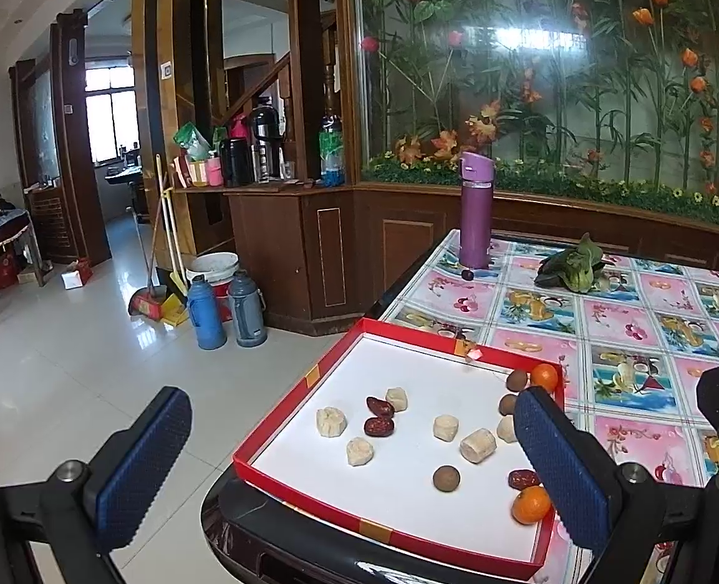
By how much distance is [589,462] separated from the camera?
0.071 m

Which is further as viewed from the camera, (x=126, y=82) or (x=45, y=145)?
(x=126, y=82)

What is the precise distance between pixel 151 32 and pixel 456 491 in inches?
98.66

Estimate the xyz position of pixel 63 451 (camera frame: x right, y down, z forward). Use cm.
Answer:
(-119.1, 65.9, 110.8)

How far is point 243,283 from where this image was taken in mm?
1740

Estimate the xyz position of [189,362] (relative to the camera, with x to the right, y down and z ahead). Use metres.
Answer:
(-0.824, 0.348, 1.715)

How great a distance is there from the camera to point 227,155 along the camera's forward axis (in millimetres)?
1654

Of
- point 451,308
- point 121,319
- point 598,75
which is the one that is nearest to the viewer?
point 451,308

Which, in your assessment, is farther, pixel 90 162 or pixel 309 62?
pixel 90 162

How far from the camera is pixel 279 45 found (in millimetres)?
4440

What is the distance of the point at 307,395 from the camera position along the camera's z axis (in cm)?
39.3

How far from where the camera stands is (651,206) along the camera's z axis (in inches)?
48.22

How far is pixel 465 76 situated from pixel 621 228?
876mm

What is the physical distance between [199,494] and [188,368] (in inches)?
29.58

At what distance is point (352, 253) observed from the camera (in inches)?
70.74

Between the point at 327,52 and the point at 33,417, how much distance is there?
2.265 m

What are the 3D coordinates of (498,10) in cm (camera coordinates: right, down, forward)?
(56.7, -111.8, 115.9)

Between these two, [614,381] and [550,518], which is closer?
[550,518]

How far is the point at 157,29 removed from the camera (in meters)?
1.565

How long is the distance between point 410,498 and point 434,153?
145.5 centimetres

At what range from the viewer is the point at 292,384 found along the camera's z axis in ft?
5.202

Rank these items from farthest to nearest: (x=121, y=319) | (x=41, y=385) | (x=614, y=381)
(x=121, y=319) → (x=41, y=385) → (x=614, y=381)

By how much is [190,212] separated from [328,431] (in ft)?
6.557
